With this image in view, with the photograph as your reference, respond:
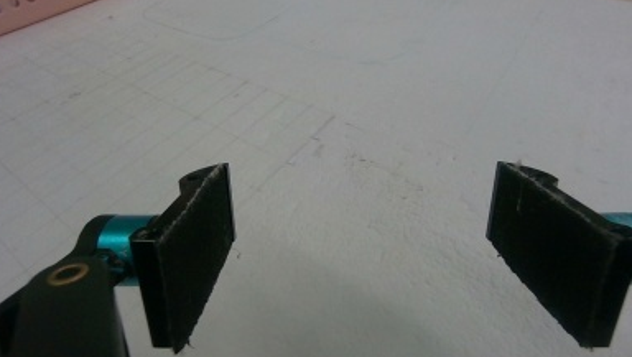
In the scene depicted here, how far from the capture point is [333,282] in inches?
5.94

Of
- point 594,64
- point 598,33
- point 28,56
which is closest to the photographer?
point 594,64

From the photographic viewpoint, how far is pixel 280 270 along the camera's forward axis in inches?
6.19

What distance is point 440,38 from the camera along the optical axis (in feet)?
0.912

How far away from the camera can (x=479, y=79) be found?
9.33 inches

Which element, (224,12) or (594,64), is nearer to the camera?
(594,64)

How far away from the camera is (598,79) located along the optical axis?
0.227 meters

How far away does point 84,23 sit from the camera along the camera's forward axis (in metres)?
0.361

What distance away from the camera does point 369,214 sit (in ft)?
0.565

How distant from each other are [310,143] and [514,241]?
0.448 ft

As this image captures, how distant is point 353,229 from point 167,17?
310mm

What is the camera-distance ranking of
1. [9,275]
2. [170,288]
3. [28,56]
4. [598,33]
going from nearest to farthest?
[170,288]
[9,275]
[598,33]
[28,56]

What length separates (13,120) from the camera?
25.4 centimetres

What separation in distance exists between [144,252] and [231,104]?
0.189 metres

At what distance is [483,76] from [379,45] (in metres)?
0.083

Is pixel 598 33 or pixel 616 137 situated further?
pixel 598 33

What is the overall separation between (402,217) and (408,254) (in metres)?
0.019

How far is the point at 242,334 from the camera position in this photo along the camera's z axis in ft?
0.460

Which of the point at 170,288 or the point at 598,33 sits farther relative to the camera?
the point at 598,33

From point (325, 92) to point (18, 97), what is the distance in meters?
0.235

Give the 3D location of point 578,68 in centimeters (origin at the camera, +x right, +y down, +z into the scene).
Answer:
(17.9, -7.5, 23.7)

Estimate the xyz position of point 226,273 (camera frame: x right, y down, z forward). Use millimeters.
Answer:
(-39, 42, 158)

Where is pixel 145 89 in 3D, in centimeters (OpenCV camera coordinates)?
(-12.6, -6.6, 26.6)
